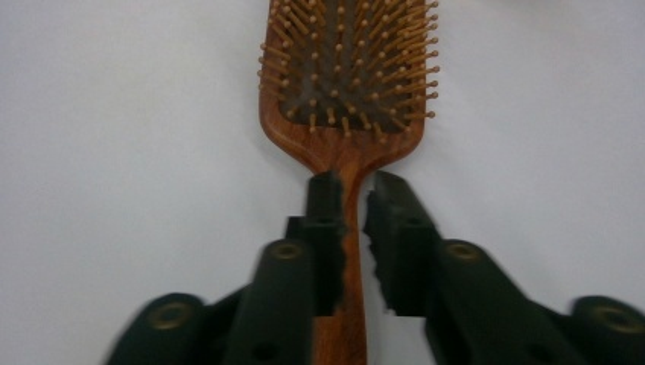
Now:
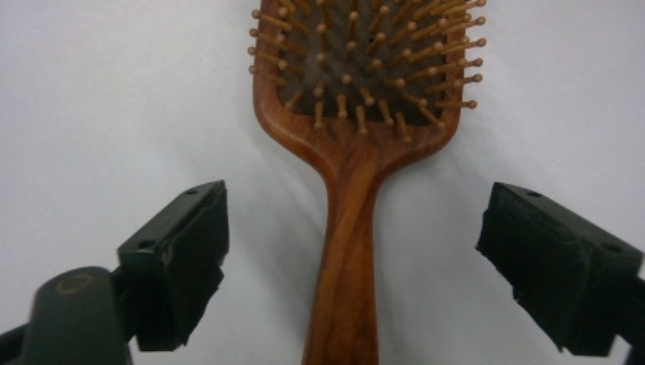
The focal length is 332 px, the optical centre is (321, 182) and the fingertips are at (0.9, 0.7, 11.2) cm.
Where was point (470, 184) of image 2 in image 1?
[438, 186]
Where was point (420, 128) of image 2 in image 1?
[393, 135]
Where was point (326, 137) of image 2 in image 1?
[318, 141]
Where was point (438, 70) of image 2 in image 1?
[404, 88]
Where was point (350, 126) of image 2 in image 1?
[337, 133]
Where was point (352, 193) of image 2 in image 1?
[339, 187]
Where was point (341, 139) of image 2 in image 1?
[330, 143]
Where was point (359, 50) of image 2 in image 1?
[344, 74]
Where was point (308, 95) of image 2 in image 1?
[303, 108]
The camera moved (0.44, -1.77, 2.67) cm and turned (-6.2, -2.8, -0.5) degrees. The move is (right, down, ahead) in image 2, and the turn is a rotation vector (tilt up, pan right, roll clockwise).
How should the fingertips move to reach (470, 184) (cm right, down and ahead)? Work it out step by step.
Same point in image 1: (438, 186)
Lens distortion: small
Without the rotation = (438, 186) rotated by (6.2, 2.8, 0.5) degrees = (457, 151)
Disparity in y = 151 - 184 = -33 px
Pixels from centre = 151 - 182 = -31 px
Depth = (focal length × move down - pixels from centre × move ahead) / disparity = (332 × (-1.77) - (-31) × 2.67) / (-33) = (-587.64 - (-82.77)) / (-33) = -504.87 / (-33) = 15.3 cm
Right of the camera = (x - centre x) × depth / focal length = (470 - 321) × 15.3 / 332 = 6.9 cm
Down from the camera = (y - centre y) × depth / focal length = (184 - 182) × 15.3 / 332 = 0.1 cm
Offset = (right, down, depth) - fingertips = (6.9, 0.1, 15.3) - (0.9, 0.7, 11.2) = (6.0, -0.6, 4.1) cm
Would the fingertips close on that exact spot? no
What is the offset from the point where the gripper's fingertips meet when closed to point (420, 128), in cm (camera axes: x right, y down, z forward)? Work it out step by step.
Same point in image 1: (393, 135)
Lens distortion: small
Without the rotation = (393, 135) rotated by (6.2, 2.8, 0.5) degrees = (413, 98)
Disparity in y = 98 - 128 = -30 px
Pixels from centre = 98 - 182 = -84 px
Depth = (focal length × move down - pixels from centre × move ahead) / disparity = (332 × (-1.77) - (-84) × 2.67) / (-30) = (-587.64 - (-224.28)) / (-30) = -363.36 / (-30) = 12.1 cm
Right of the camera = (x - centre x) × depth / focal length = (420 - 321) × 12.1 / 332 = 3.6 cm
Down from the camera = (y - centre y) × depth / focal length = (128 - 182) × 12.1 / 332 = -2.0 cm
Offset = (right, down, depth) - fingertips = (3.6, -2.0, 12.1) - (0.9, 0.7, 11.2) = (2.7, -2.7, 0.9) cm
Would the fingertips close on that exact spot? no
